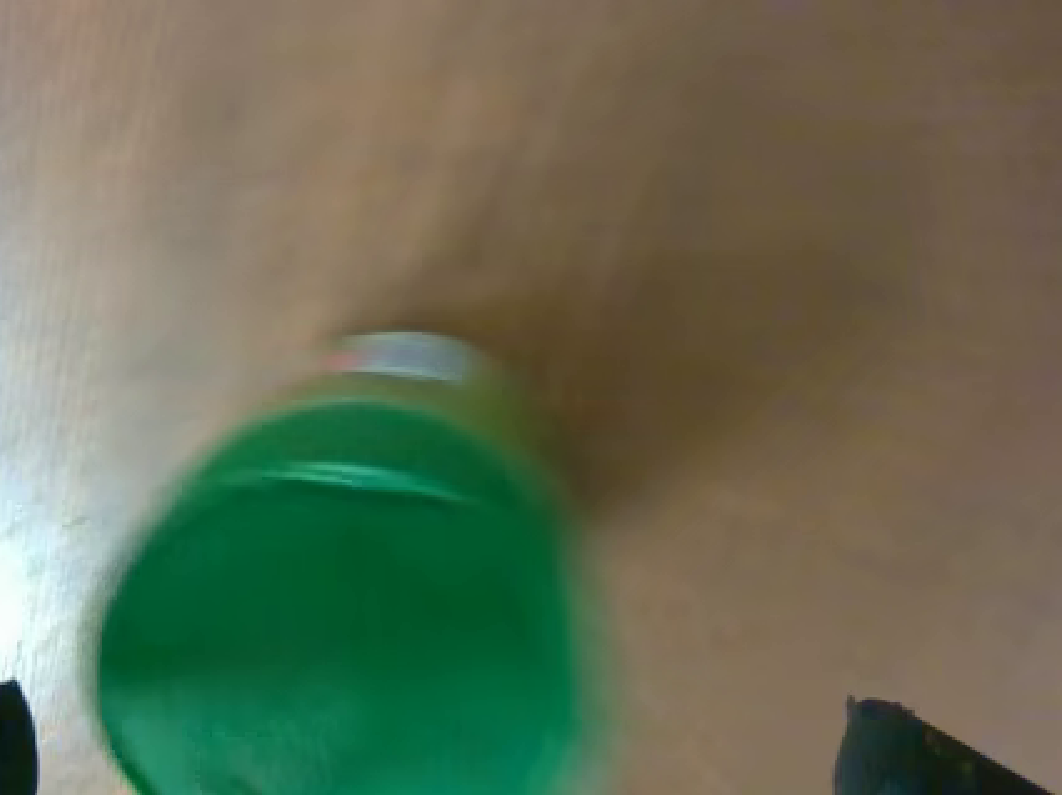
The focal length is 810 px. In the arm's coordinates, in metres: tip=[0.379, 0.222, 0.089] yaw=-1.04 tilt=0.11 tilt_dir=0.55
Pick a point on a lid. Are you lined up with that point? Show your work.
Lid: pixel (336, 638)
Going straight down, the gripper lands at: (414, 707)
Gap right in the picture ≈ -0.010 m
Gap up in the picture ≈ 0.009 m
Picture right, in the arm's axes = (cos(yaw), sin(yaw)) = (cos(-1.04), sin(-1.04)) = (0.506, -0.862)
Picture up, in the arm's axes = (-sin(yaw), cos(yaw)) = (0.862, 0.506)
Move = gap right × picture right + gap up × picture up = -0.010 × (0.506, -0.862) + 0.009 × (0.862, 0.506) = (0.003, 0.013) m
Goal = tip + move = (0.379, 0.222) + (0.003, 0.013) = (0.382, 0.235) m
Distance to move = √(0.003² + 0.013²) = 0.013 m
Lined up (within 0.02 m)? 0.013 < 0.02, so yes
